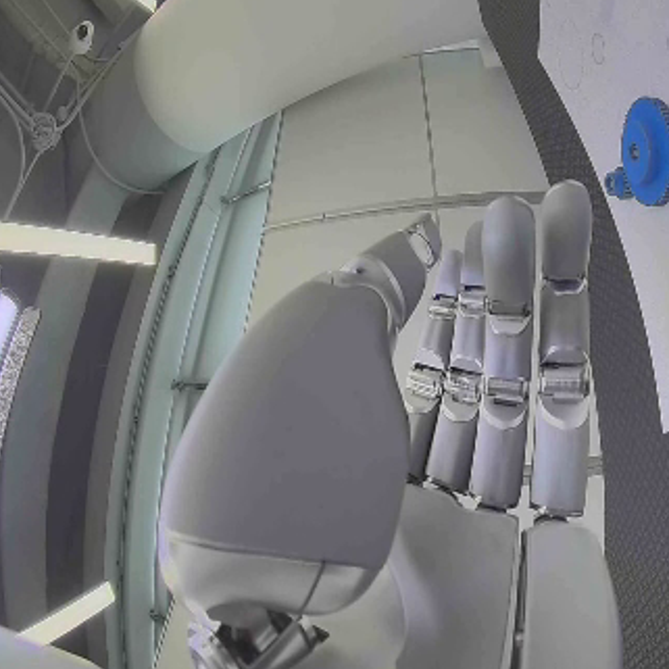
How much larger is the depth of the spot at pixel (x=388, y=53) than that of the spot at pixel (x=528, y=111)?
A. 39.8 centimeters B. 11.4 centimeters C. 21.3 centimeters D. 74.5 centimeters
Answer: D
please estimate depth for the spot at pixel (x=313, y=128)
A. 91.7 centimeters B. 53.4 centimeters C. 157.5 centimeters D. 270.6 centimeters
Answer: C
Of the spot at pixel (x=328, y=236) and the spot at pixel (x=132, y=338), which lies nearer to the camera?
A. the spot at pixel (x=328, y=236) B. the spot at pixel (x=132, y=338)
Answer: A
How far off is the spot at pixel (x=463, y=196) from whoever took this picture?
A. 114.1 centimeters B. 228.5 centimeters C. 56.9 centimeters
Answer: A
What distance separates the spot at pixel (x=238, y=59) from the camera?
A. 233.7 centimeters B. 110.3 centimeters C. 160.5 centimeters
Answer: B
